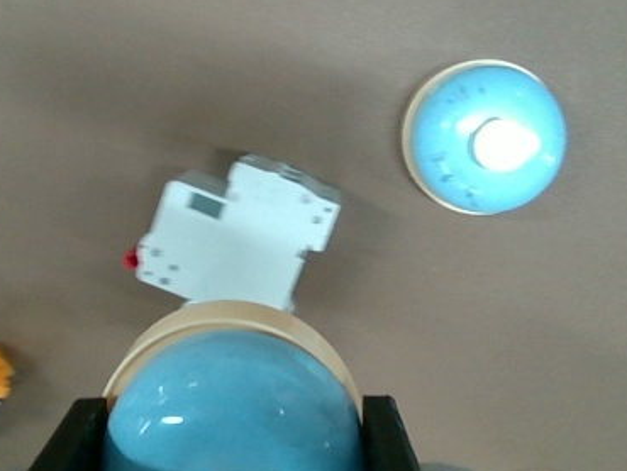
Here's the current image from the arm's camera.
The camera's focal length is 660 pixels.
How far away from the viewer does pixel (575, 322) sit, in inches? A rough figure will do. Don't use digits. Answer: twelve inches
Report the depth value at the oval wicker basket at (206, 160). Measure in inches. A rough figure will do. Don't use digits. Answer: oval wicker basket not found
